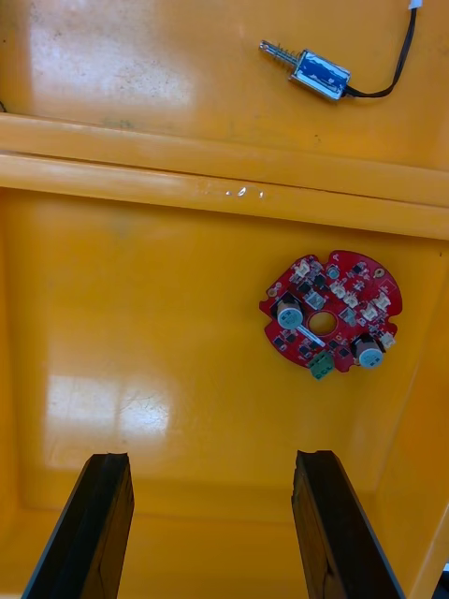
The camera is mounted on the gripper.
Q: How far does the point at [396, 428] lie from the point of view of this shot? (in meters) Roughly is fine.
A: ~0.29m
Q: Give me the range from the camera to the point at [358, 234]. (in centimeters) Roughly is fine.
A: ~24cm
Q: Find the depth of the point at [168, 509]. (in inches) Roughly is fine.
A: ~12in
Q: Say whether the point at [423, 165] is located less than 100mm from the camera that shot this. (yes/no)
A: No
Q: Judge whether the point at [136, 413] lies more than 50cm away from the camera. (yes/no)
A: No
